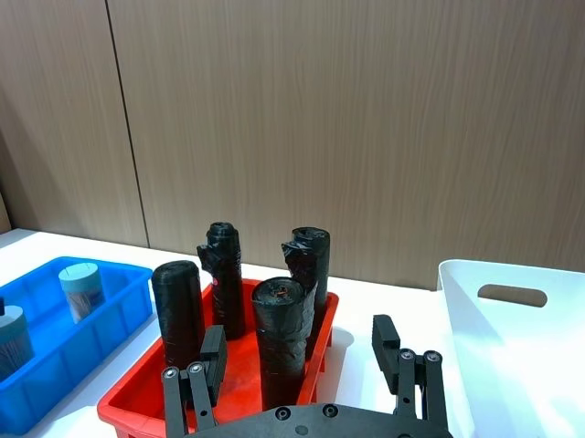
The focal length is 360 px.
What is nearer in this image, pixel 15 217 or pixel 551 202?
pixel 551 202

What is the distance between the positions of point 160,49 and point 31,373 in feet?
1.664

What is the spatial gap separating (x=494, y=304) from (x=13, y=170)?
0.980m

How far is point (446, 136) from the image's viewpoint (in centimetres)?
51.3

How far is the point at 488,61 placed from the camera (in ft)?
1.526

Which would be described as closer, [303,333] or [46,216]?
[303,333]

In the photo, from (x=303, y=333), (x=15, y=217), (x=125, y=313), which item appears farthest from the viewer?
(x=15, y=217)

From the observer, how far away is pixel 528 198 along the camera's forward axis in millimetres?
509

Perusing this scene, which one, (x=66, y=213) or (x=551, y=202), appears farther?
(x=66, y=213)

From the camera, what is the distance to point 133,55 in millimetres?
620

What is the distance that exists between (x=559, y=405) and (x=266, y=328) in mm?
343

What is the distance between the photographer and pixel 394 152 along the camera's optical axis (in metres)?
0.544

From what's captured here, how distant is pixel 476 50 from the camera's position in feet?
1.526

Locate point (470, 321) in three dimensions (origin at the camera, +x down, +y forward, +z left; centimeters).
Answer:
(13.6, 47.6, -23.9)

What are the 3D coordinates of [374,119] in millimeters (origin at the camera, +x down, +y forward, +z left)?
(-150, 535, -124)

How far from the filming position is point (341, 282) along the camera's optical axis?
0.638 meters

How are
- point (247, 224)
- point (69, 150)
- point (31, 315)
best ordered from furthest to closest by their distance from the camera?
point (69, 150)
point (247, 224)
point (31, 315)

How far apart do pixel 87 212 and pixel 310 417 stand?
0.821 metres

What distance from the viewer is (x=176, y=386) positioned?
0.438 ft

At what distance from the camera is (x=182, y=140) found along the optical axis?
2.135 ft

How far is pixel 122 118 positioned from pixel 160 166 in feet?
0.372

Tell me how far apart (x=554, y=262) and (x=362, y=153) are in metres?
0.327

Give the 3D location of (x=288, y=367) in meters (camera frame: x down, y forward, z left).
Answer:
(0.132, 0.319, 0.002)
